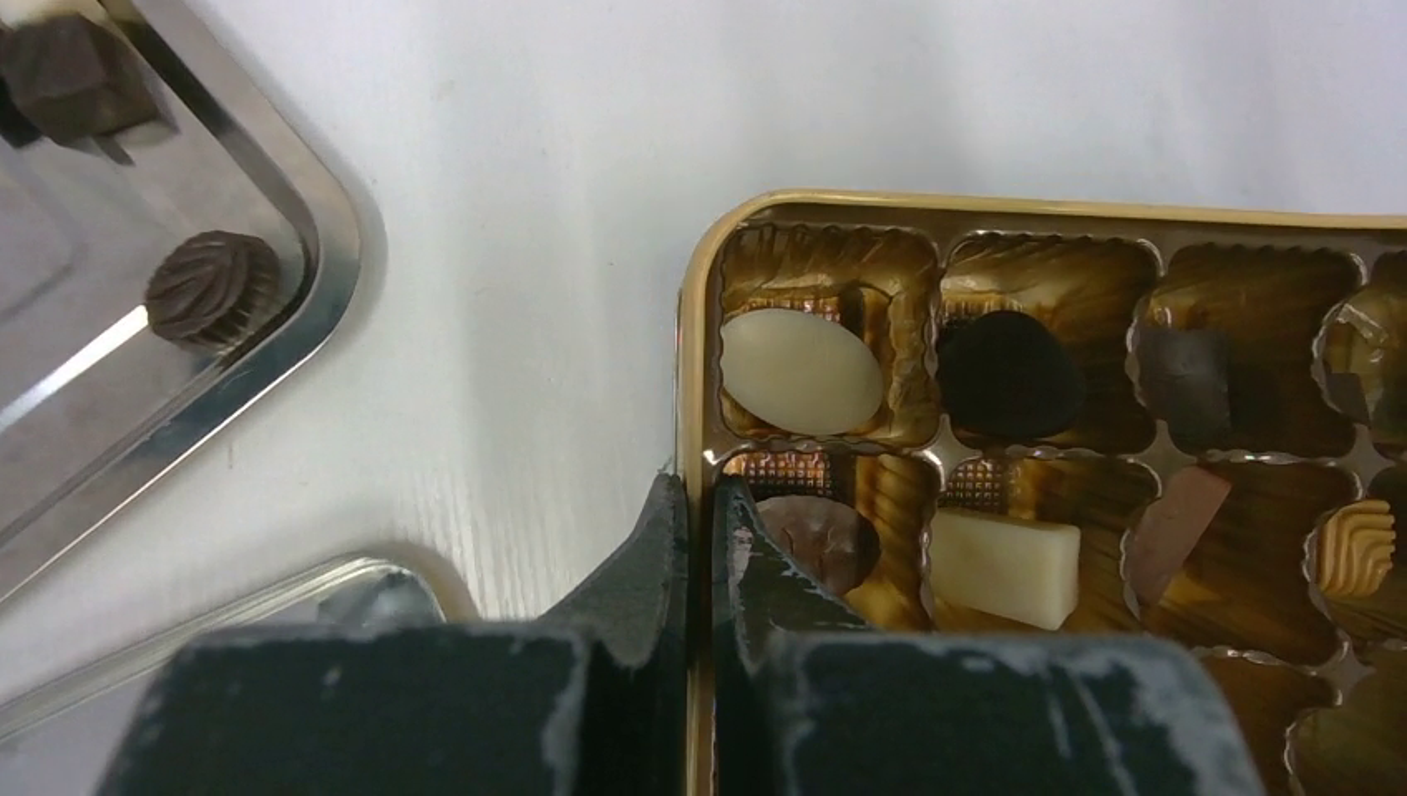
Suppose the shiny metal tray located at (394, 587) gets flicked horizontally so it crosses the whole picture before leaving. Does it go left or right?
right
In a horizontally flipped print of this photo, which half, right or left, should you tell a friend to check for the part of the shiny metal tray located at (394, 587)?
right
